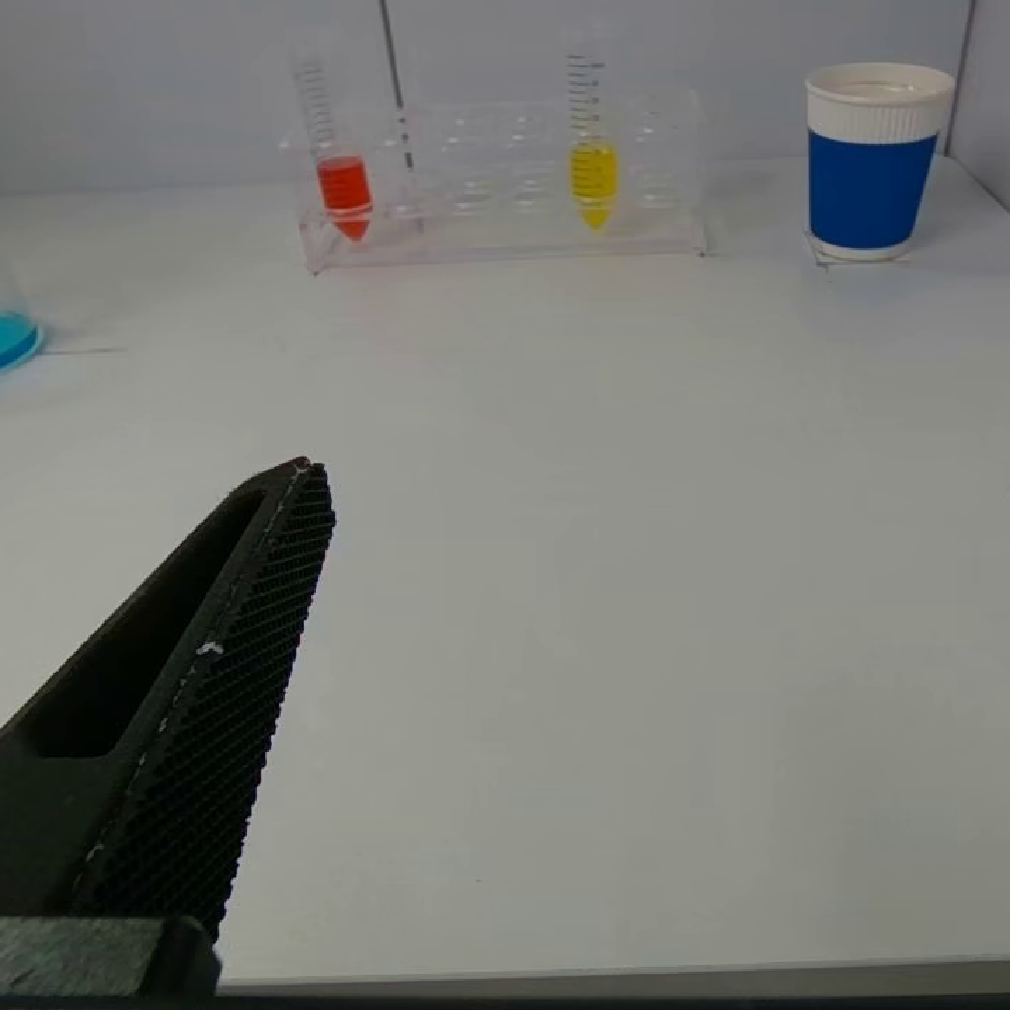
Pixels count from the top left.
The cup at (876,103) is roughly 63 millimeters across.
